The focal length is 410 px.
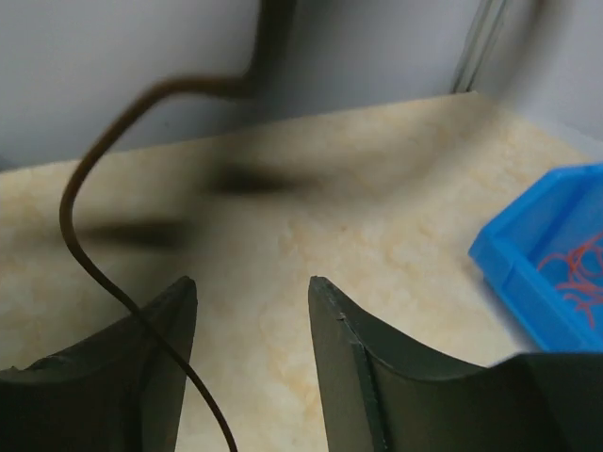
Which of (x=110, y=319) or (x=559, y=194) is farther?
(x=559, y=194)

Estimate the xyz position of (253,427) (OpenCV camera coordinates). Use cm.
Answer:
(-3.2, 13.3, 26.6)

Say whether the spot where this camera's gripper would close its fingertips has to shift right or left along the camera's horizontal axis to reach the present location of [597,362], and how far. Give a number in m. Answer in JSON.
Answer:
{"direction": "right", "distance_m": 0.042}

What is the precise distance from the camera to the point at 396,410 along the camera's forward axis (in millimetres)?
58

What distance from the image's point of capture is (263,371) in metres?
0.295

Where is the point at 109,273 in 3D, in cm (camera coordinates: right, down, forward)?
(-16.6, 4.1, 33.9)

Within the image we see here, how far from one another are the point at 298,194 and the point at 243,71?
0.666 ft

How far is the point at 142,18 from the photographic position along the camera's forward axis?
43.5cm

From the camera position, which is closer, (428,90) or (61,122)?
(61,122)

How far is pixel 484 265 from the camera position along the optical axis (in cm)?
35.7

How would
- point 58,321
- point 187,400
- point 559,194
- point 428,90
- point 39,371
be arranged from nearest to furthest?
point 39,371, point 187,400, point 58,321, point 559,194, point 428,90

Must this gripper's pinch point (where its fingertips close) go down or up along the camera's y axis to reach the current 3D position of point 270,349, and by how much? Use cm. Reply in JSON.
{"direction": "down", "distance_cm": 7.3}

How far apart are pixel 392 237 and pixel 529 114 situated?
0.397m

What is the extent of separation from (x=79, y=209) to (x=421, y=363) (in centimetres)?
40.2

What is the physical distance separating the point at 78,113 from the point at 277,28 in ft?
0.879

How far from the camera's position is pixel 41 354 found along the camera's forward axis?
10.99 inches

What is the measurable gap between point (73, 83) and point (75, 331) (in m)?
0.297

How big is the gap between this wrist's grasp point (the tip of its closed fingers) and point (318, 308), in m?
0.033

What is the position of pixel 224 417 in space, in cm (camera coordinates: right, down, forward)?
(-5.2, 12.8, 26.7)

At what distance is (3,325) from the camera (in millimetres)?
290

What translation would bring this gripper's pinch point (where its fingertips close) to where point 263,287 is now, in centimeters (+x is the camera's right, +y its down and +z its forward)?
(-1.6, 3.2, 20.2)

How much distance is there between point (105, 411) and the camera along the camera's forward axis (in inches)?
2.27

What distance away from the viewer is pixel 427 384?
48 millimetres

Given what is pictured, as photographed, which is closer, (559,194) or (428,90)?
(559,194)

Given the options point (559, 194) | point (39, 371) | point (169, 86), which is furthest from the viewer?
point (169, 86)

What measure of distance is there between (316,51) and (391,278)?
350 millimetres

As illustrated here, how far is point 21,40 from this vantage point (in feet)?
1.286
